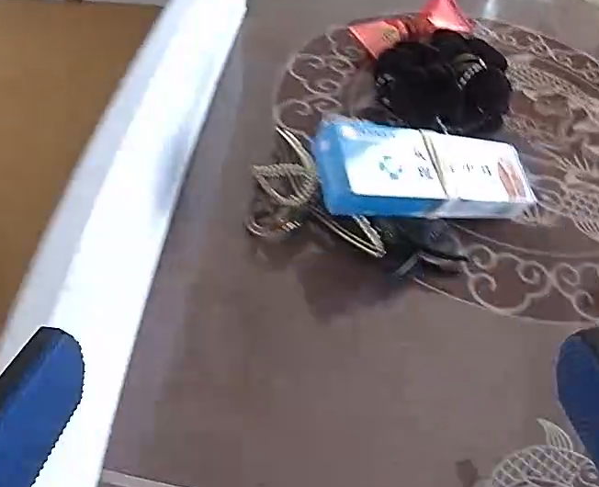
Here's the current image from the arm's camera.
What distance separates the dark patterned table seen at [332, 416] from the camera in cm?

24.9

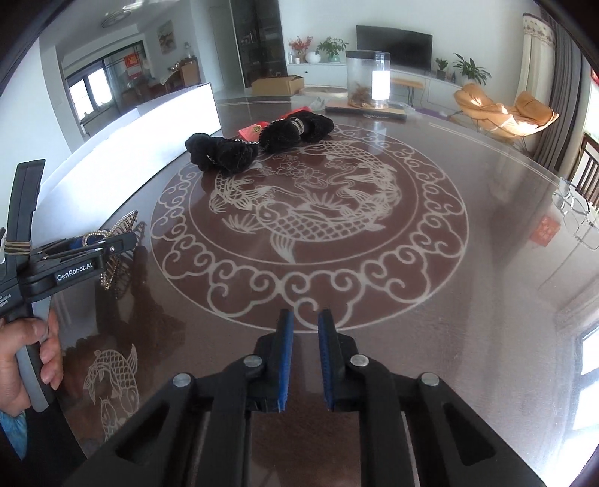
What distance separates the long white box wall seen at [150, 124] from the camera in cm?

24.3

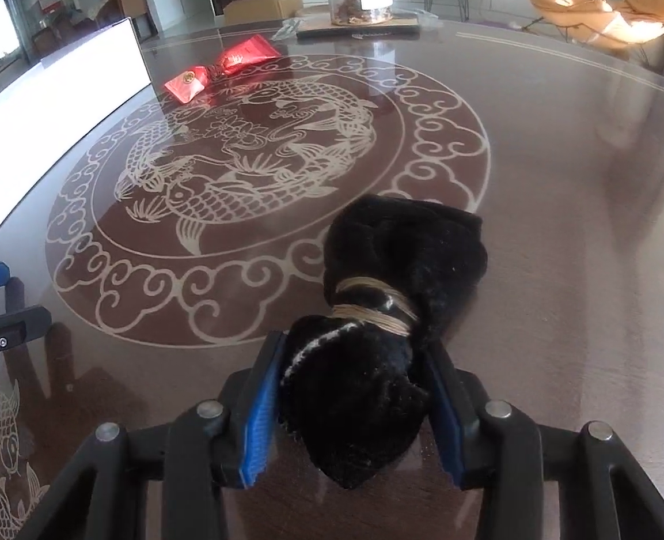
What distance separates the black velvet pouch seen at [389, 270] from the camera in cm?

11.1

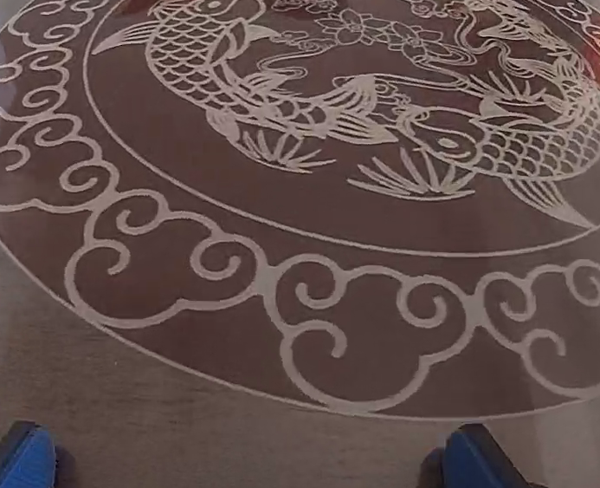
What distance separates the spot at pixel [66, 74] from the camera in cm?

19.4

